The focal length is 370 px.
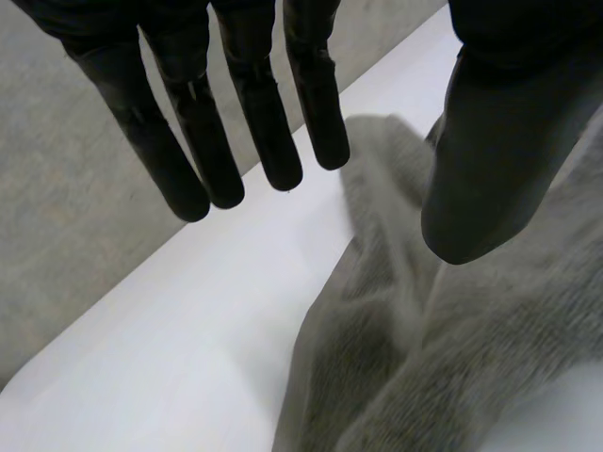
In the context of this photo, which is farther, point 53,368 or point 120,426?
point 53,368

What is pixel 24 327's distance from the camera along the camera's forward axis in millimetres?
589

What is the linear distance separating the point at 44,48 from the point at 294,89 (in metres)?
0.41

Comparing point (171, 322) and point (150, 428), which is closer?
point (150, 428)

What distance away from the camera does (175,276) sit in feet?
1.71

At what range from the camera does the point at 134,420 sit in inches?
12.73

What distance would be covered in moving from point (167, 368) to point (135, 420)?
5.0 centimetres

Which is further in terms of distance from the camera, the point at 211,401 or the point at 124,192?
the point at 124,192

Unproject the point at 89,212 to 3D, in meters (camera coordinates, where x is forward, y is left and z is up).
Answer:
(0.604, 0.349, 0.028)

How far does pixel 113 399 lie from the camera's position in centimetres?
36.5

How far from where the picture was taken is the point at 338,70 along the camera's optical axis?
2.563 ft

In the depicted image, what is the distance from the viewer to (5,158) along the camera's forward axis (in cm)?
53.7

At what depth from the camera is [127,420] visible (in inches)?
12.94

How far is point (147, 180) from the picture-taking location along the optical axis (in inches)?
25.16

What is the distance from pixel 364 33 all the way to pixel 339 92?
0.14 metres

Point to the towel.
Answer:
[444, 357]

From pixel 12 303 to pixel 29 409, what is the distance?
0.20m

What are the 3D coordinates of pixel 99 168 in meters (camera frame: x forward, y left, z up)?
(0.599, 0.331, 0.100)
